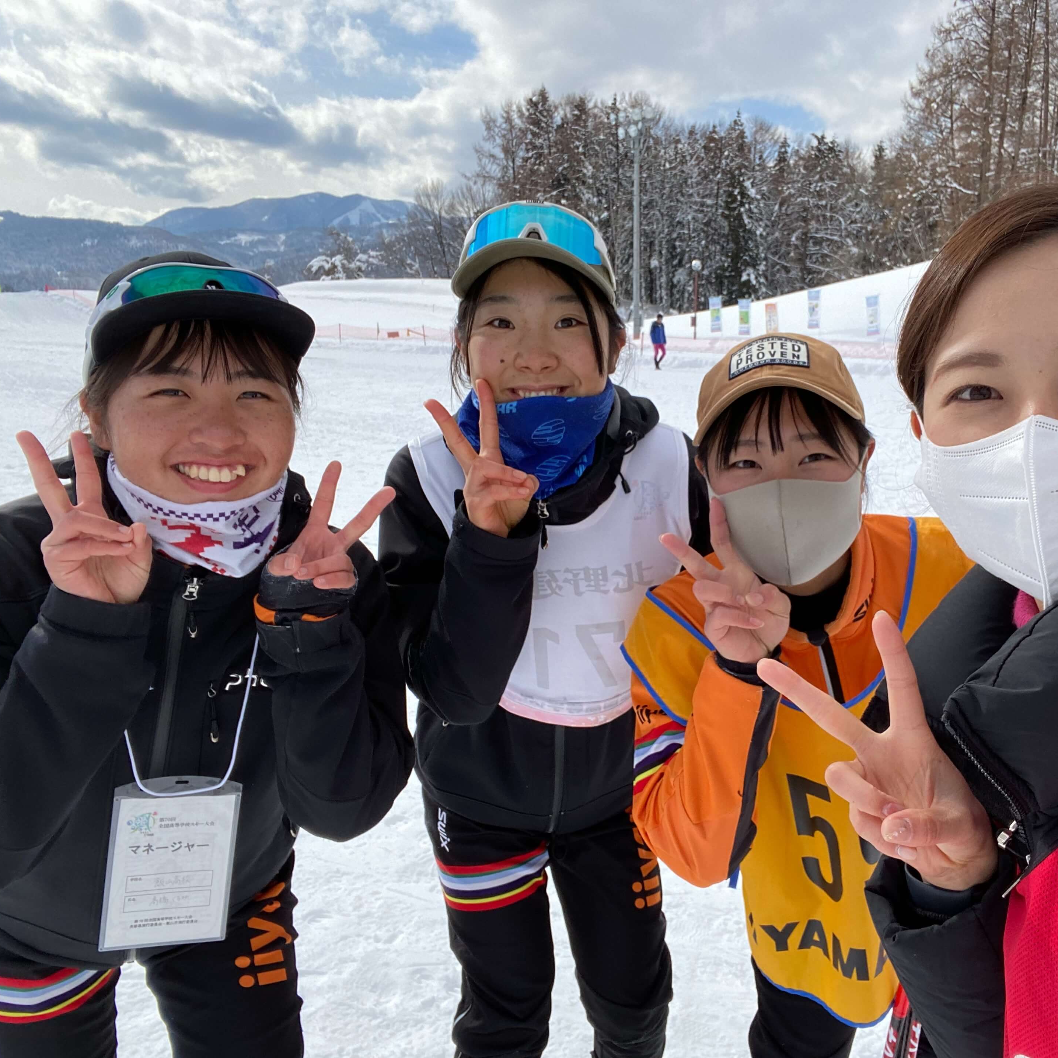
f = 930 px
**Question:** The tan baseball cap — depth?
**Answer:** Approximately 87.6 cm.

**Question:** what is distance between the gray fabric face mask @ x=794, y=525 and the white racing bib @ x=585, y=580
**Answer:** Roughly 23.6 cm.

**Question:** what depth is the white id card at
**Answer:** 84.6 cm, roughly.

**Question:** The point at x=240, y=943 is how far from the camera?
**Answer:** Maybe 90.6 cm.

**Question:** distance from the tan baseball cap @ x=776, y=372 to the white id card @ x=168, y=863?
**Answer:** Around 72.0 cm, point to point.

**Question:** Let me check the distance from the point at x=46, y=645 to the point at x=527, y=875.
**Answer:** That's roughly 52.6 cm.

